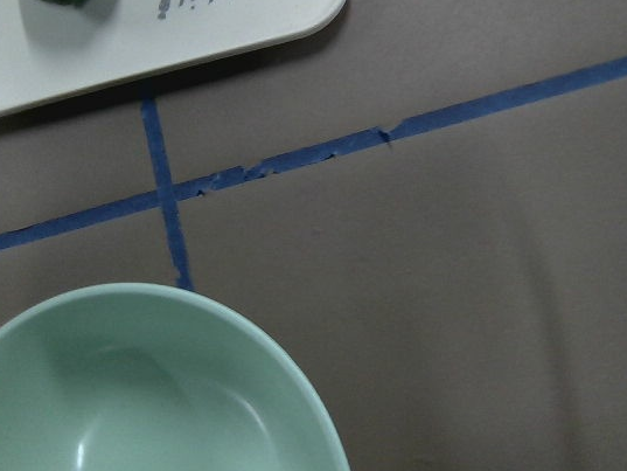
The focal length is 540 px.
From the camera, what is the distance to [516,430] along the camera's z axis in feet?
0.866

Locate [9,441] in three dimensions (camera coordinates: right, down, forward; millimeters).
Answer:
(-108, 73, 190)

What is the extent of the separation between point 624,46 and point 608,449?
0.641 feet

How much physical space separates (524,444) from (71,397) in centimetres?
20.5

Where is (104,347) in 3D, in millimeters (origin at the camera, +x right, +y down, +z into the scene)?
(-76, 41, 195)

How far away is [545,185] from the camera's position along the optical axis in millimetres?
271

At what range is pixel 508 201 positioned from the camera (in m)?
0.273

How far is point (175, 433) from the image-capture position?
0.676 feet

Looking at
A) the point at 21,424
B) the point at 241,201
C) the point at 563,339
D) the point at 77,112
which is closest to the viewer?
the point at 21,424

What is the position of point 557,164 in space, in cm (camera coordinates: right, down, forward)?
(12.1, -3.6, 27.1)

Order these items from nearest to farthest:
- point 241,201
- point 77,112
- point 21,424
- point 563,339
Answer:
point 21,424 → point 563,339 → point 241,201 → point 77,112

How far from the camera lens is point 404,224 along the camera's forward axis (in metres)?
0.282

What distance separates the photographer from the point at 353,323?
28.3cm

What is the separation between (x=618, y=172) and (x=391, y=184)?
0.358 ft

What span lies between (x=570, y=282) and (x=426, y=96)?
0.118m

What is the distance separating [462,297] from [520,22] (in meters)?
0.145

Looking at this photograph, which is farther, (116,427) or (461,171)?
(461,171)

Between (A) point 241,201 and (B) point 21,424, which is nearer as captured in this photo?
(B) point 21,424

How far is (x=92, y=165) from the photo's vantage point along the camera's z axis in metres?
0.318

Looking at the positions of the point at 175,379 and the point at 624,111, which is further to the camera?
the point at 624,111

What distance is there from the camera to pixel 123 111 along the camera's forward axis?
31.7 centimetres

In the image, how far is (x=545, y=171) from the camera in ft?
0.891
